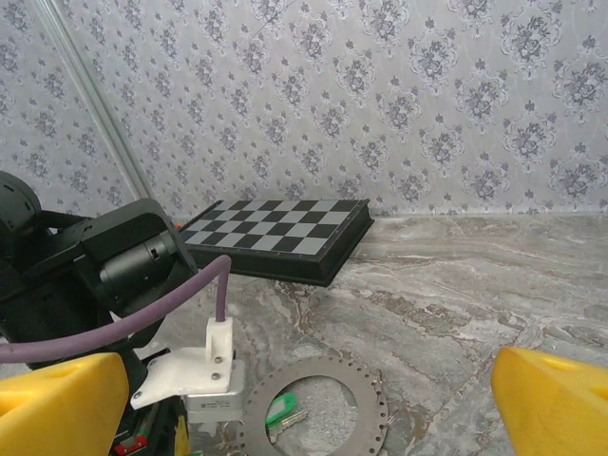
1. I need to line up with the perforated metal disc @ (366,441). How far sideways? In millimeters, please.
right: 51
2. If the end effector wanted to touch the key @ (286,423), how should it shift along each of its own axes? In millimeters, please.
left: 18, then down: 239, then forward: 164
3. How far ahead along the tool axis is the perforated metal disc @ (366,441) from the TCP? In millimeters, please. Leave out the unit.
135
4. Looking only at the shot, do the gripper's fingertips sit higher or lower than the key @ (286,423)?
higher
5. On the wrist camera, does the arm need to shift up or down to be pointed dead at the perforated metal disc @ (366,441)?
down
